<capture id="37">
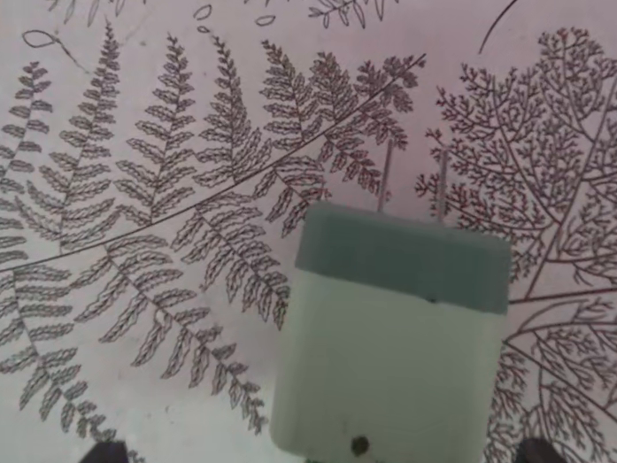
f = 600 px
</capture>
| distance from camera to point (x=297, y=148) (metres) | 0.147 |
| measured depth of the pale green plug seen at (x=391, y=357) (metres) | 0.117 |
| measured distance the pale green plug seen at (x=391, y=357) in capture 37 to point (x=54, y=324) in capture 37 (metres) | 0.087 |
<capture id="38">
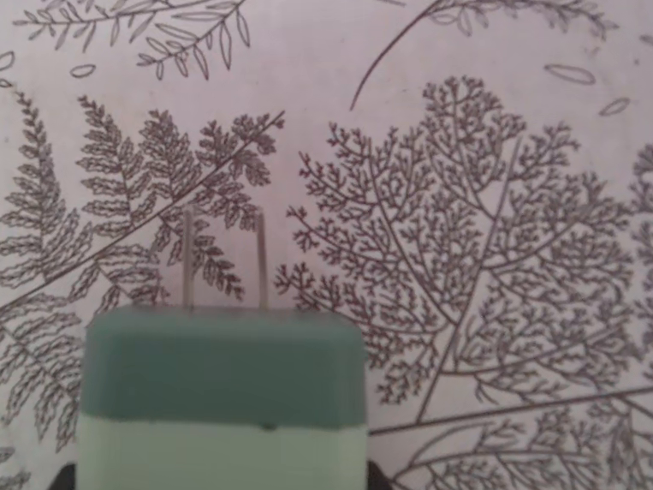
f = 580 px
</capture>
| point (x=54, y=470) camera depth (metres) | 0.104 |
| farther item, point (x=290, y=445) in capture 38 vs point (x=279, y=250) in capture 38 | point (x=279, y=250) in capture 38 |
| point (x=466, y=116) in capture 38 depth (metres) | 0.116 |
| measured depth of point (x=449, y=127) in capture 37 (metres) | 0.141 |
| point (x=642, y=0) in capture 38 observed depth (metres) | 0.121 |
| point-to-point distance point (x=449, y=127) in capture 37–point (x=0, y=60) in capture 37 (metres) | 0.121 |
